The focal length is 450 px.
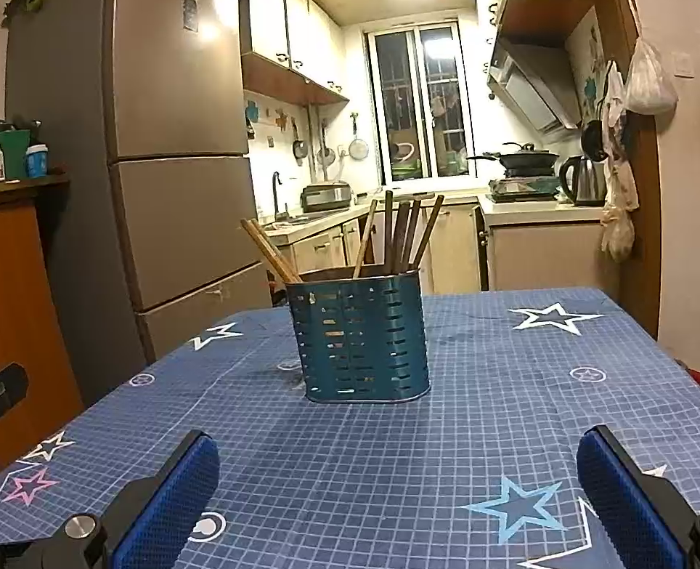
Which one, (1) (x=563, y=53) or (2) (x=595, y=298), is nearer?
(2) (x=595, y=298)

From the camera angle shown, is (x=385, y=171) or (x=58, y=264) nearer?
(x=58, y=264)

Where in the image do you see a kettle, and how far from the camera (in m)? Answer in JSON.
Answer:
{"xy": [585, 180], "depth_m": 1.588}

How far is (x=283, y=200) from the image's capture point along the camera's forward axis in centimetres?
290.8

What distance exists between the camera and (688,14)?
0.98 meters

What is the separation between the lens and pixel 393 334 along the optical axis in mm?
461

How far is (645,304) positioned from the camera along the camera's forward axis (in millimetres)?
1328

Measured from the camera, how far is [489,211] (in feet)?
5.70

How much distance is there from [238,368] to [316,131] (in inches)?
127.21

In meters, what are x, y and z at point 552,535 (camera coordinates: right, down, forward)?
(0.131, 0.167, 0.241)

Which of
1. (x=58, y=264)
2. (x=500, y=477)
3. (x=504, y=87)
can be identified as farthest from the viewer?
(x=504, y=87)

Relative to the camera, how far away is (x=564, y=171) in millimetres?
1618

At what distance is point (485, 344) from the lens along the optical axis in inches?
23.20

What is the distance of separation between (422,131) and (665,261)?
8.625ft

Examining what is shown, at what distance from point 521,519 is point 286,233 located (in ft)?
5.62

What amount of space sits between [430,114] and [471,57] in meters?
0.60

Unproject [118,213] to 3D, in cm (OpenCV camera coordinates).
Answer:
(-52.8, -16.3, 91.4)

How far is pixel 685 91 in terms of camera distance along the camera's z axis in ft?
3.46
